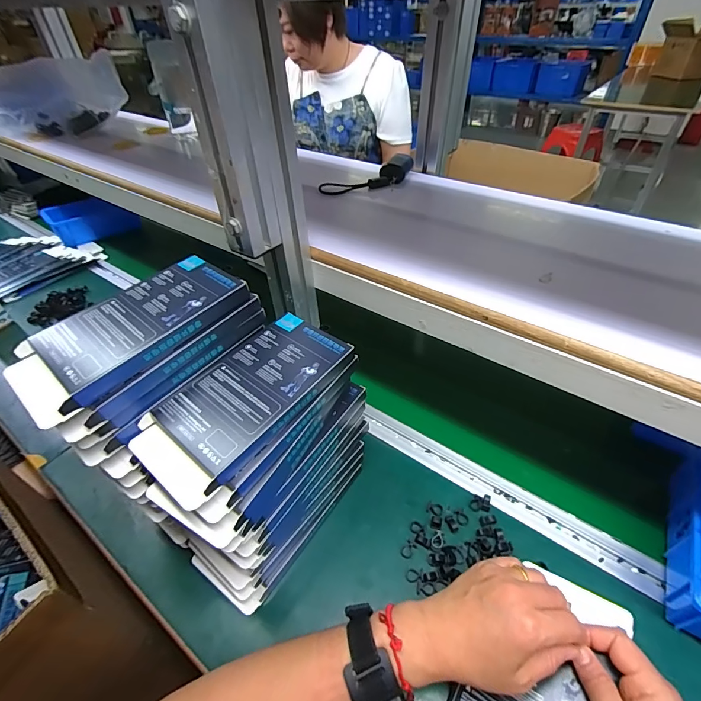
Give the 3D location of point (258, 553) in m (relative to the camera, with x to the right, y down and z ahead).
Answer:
(-0.085, 0.189, 0.353)

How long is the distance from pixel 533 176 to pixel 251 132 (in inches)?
71.25

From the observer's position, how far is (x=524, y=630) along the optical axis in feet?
0.892

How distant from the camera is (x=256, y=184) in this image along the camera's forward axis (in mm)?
359

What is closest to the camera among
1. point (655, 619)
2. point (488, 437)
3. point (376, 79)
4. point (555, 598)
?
point (555, 598)

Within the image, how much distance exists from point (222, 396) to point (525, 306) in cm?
40.7

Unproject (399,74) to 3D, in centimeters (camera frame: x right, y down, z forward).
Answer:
(13.5, -76.1, 106.3)

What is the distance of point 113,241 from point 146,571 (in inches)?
33.73

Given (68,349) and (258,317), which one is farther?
(258,317)

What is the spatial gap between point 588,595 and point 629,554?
109mm

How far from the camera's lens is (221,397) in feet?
1.109

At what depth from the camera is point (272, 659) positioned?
1.003 ft

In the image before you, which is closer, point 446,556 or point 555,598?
point 555,598

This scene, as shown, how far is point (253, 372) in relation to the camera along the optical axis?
0.356m

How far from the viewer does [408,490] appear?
46.1 cm

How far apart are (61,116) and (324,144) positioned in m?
0.643

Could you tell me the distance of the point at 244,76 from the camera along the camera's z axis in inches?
12.32

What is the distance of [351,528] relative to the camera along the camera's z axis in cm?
44.5

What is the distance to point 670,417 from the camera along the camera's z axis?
0.304 meters

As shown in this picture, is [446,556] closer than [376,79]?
Yes

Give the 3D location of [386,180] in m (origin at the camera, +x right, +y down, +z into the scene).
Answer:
(0.056, -0.262, 0.592)

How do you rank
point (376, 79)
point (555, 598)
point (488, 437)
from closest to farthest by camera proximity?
point (555, 598)
point (488, 437)
point (376, 79)

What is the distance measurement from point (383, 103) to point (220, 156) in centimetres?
94.6
